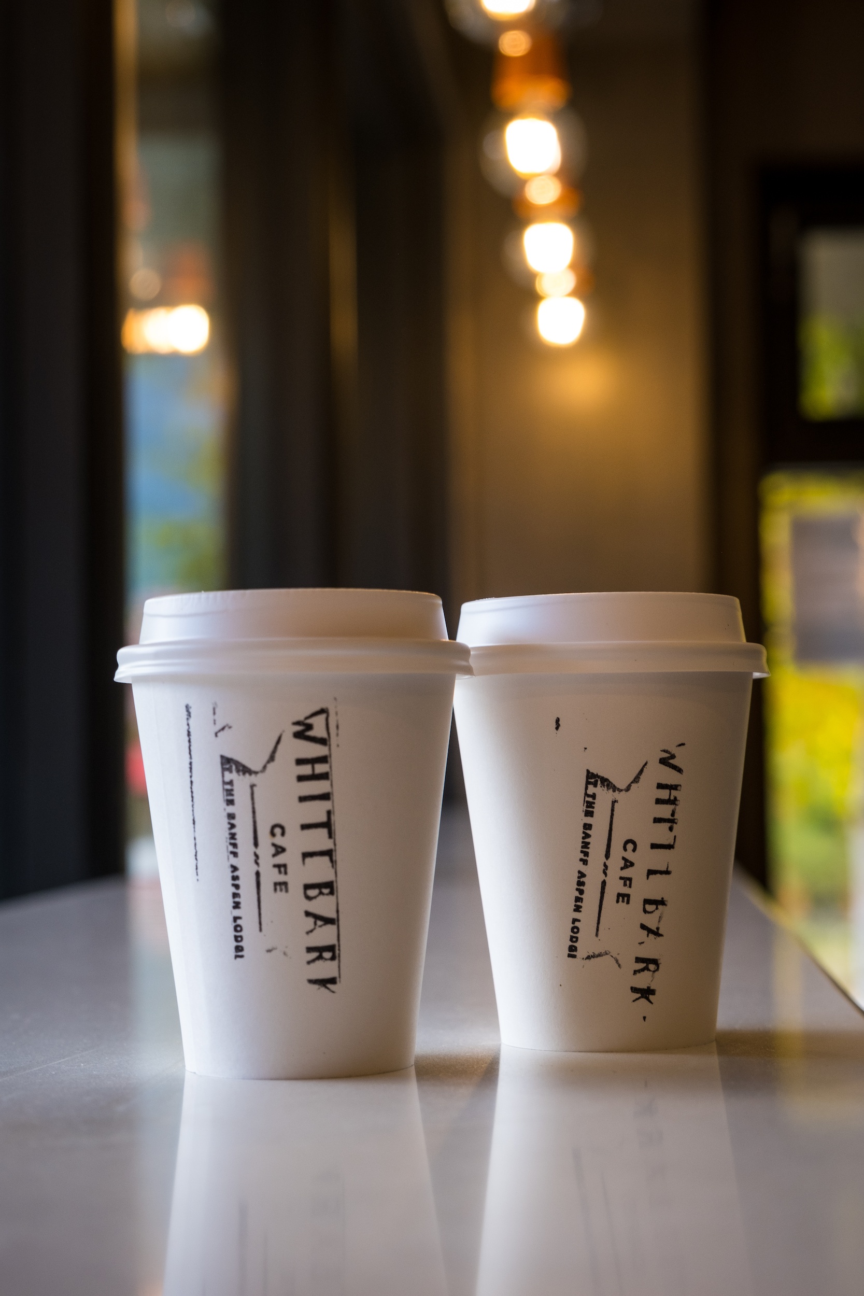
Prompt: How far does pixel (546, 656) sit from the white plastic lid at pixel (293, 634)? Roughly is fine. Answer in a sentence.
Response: The straight-line distance between the white plastic lid at pixel (293, 634) and pixel (546, 656) is 68 millimeters.

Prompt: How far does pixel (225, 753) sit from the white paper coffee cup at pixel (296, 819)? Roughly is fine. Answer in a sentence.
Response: The straight-line distance between the white paper coffee cup at pixel (296, 819) and pixel (225, 753) is 24 millimeters.

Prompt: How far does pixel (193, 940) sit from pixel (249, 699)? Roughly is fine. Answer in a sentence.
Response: The straight-line distance between pixel (249, 699) and pixel (193, 940) is 64 millimeters.

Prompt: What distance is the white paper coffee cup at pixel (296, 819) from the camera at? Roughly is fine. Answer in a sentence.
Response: In camera coordinates, the white paper coffee cup at pixel (296, 819) has a depth of 519 millimeters.

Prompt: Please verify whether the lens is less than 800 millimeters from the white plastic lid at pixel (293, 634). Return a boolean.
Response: True

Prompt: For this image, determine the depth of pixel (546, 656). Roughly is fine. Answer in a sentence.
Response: Along the camera's viewing axis, pixel (546, 656) is 538 millimeters out.

